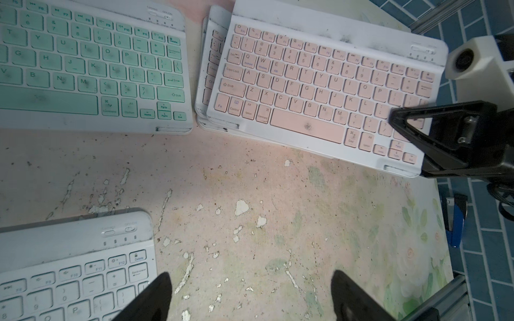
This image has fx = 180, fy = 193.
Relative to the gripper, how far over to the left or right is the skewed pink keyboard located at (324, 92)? The lateral shift required before the jaws line up with the skewed pink keyboard located at (324, 92) is 8.2cm right.
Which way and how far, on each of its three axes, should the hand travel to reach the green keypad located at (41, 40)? Along the gripper's own axes, the green keypad located at (41, 40) is offset from the fingertips by 19.3cm left, 11.1cm up and 13.4cm forward.
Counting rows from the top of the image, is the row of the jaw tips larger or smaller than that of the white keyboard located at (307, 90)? The row number is larger for the jaw tips.
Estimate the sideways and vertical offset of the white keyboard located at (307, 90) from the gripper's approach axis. Aligning the claw with the white keyboard located at (307, 90) in the gripper frame takes 6.4cm right and 6.7cm up.
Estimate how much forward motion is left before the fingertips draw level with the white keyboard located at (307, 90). The remaining forward travel before the fingers are even with the white keyboard located at (307, 90) is 16.2cm.
